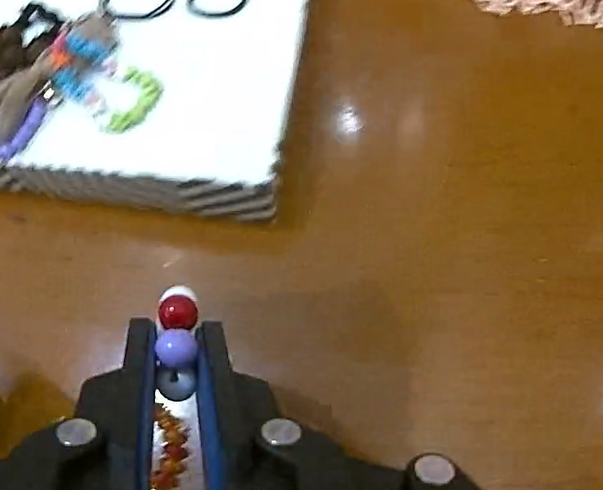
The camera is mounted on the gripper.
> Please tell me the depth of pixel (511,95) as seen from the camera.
~278 mm
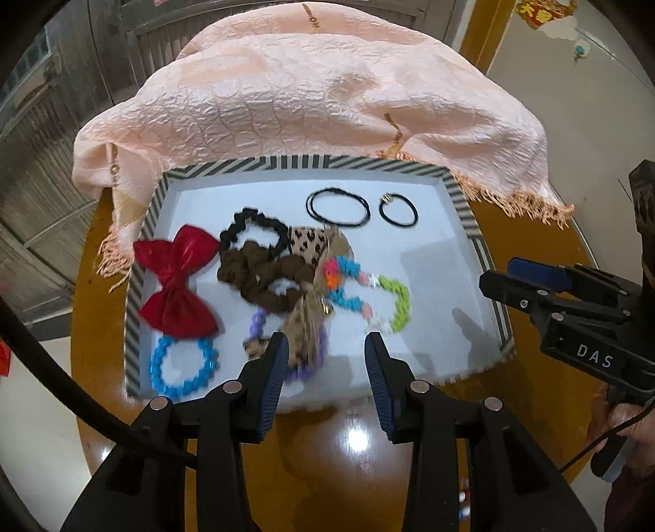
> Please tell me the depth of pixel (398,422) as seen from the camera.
~66 mm
